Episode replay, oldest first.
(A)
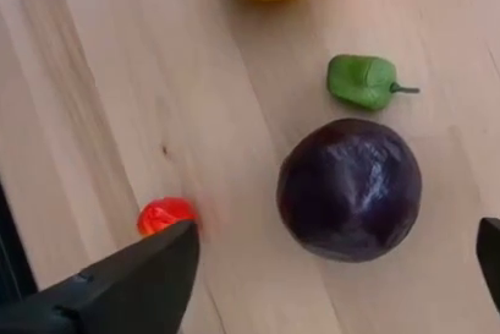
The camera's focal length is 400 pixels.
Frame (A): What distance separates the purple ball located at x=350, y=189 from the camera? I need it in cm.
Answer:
16.3 cm
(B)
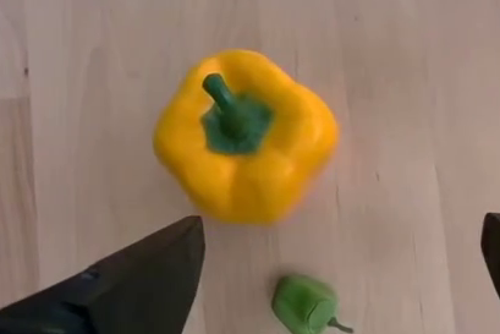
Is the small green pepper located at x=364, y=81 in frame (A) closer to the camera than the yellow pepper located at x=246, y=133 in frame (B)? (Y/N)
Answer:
N
